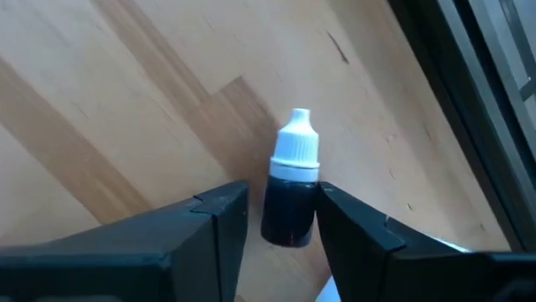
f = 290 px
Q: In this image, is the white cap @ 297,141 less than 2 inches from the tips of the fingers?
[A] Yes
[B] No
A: [A] Yes
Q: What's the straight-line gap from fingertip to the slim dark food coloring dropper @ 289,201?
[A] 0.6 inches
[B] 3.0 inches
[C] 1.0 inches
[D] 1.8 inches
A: [A] 0.6 inches
